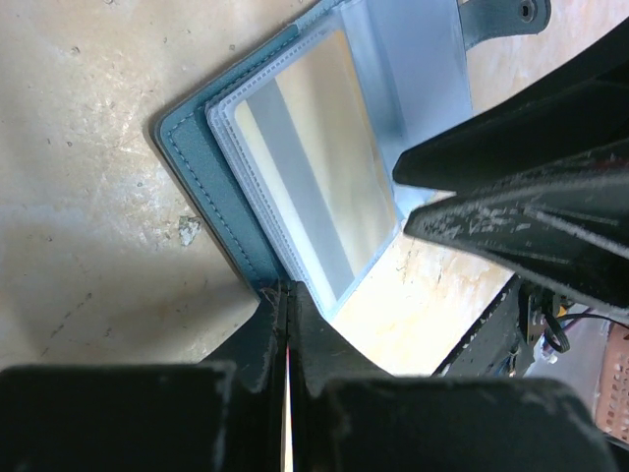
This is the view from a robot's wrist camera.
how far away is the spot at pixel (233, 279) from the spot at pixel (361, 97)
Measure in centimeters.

8.4

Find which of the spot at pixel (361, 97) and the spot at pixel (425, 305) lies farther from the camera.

spot at pixel (425, 305)

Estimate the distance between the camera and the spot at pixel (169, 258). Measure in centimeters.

12.0

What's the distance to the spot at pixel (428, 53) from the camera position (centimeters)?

19.3

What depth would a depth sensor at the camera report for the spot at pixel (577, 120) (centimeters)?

14.4

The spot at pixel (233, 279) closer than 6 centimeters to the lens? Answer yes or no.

No.

